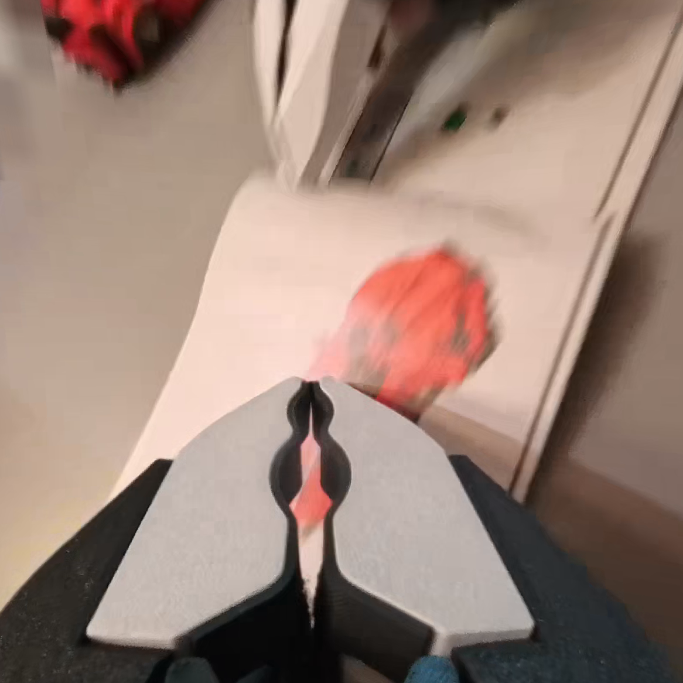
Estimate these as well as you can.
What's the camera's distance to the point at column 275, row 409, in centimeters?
10.9 cm
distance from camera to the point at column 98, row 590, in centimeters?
6.3 cm
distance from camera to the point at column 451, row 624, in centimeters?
6.0 cm
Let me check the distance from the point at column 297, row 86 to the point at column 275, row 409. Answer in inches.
4.0 in
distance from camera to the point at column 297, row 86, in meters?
0.153 m
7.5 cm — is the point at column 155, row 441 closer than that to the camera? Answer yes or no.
No
